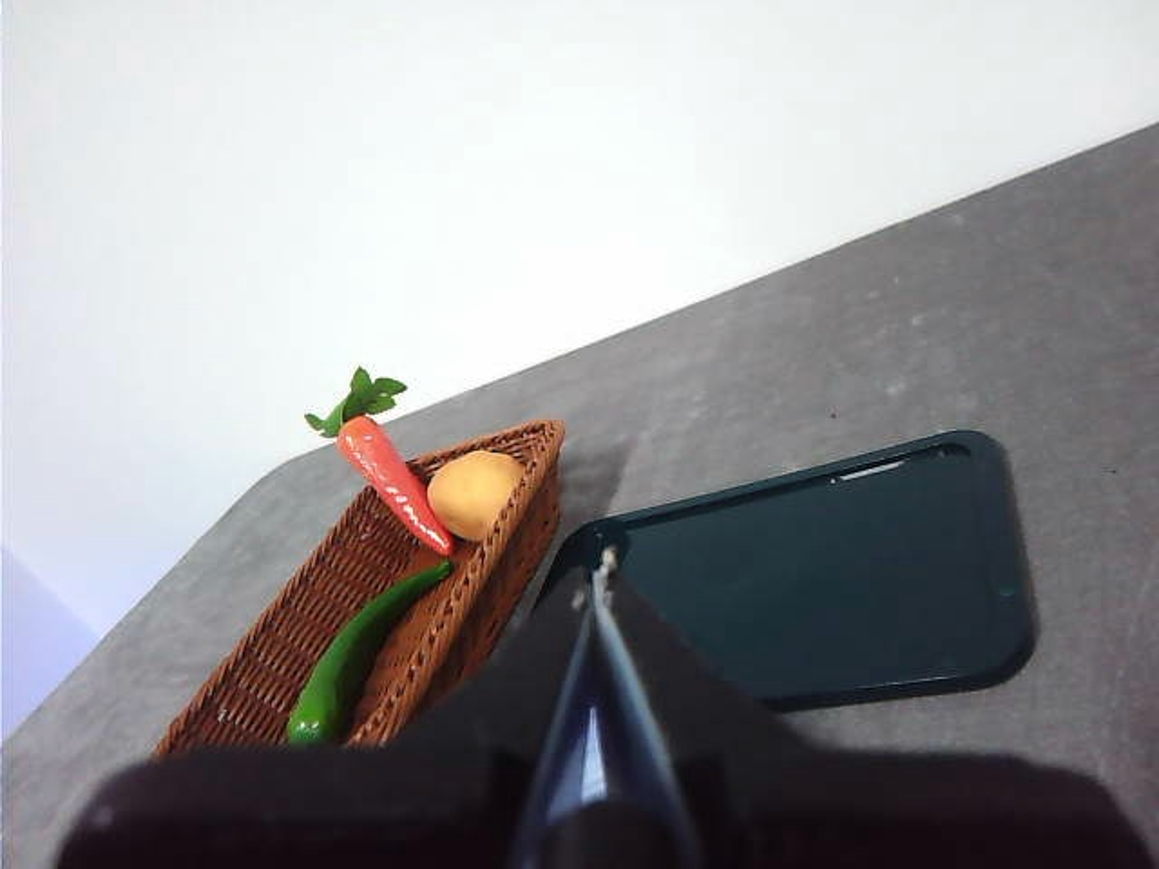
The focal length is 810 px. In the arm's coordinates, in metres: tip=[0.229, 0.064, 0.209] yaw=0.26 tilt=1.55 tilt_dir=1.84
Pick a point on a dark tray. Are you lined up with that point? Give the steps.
Dark tray: pixel (852, 591)
Going straight down, the gripper lands: below the picture
Gap right in the picture ~ 0.050 m
Gap up in the picture ~ 0.222 m
Picture right, in the arm's axes = (cos(yaw), sin(yaw)) = (cos(0.26), sin(0.26)) = (0.966, 0.257)
Picture up, in the arm's axes = (-sin(yaw), cos(yaw)) = (-0.257, 0.966)
Move = gap right * picture right + gap up * picture up = 0.050 * (0.966, 0.257) + 0.222 * (-0.257, 0.966) = (-0.009, 0.227) m
Goal = tip + move = (0.229, 0.064) + (-0.009, 0.227) = (0.220, 0.291) m
Length of the move = sqrt((-0.009)**2 + 0.227**2) = 0.227 m
Lined up (within 0.02 m)? 0.227 >= 0.02, so no
